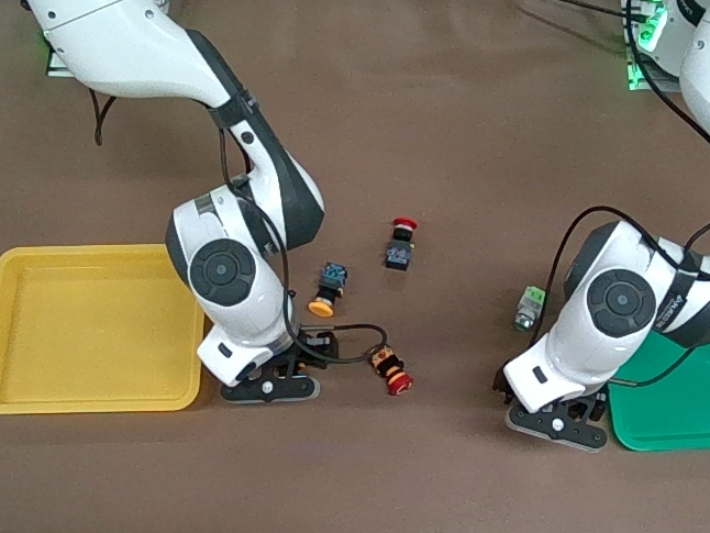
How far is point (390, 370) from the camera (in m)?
1.06
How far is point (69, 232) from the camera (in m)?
1.16
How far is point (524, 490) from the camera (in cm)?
102.8
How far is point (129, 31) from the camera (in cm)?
68.1
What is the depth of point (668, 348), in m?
1.09
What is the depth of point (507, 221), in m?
1.16
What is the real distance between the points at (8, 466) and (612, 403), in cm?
88.4
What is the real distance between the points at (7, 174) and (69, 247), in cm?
19.9
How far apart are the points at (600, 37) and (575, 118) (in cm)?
17.8
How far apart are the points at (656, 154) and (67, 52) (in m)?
0.92
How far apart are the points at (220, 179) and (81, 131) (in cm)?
25.9
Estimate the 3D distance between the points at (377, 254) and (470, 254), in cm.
14.9
